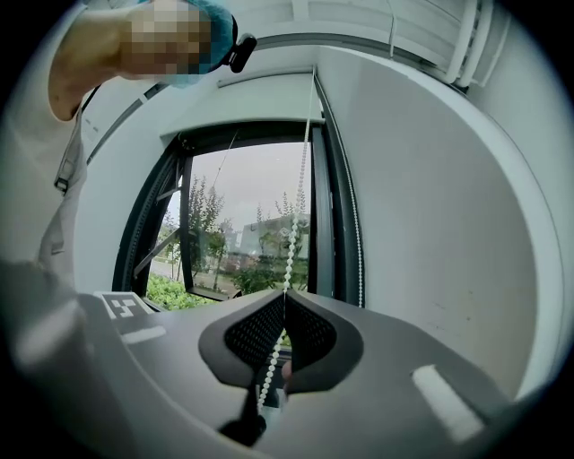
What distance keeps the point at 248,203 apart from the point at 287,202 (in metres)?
0.166

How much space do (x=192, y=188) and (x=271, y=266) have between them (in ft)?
1.784

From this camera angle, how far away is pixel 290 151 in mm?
531

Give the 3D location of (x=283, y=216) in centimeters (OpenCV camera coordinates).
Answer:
(-1.5, -4.2, 55.5)

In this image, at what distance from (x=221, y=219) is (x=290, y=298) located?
578 mm

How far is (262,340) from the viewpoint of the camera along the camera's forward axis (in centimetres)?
6.8

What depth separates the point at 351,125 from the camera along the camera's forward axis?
0.253m

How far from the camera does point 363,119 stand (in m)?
0.189

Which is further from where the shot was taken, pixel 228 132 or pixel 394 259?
pixel 228 132

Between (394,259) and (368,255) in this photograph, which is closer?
(394,259)

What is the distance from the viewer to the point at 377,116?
14.4 centimetres

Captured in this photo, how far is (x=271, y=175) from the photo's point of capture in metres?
0.546

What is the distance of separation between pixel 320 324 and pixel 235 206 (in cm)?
58.2

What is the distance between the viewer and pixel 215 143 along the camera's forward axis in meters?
0.537

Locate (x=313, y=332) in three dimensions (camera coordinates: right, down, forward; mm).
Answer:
(15, 61, 66)

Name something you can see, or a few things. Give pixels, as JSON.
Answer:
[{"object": "bead chain", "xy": [291, 234]}]

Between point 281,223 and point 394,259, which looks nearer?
point 394,259

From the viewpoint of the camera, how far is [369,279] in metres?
0.195
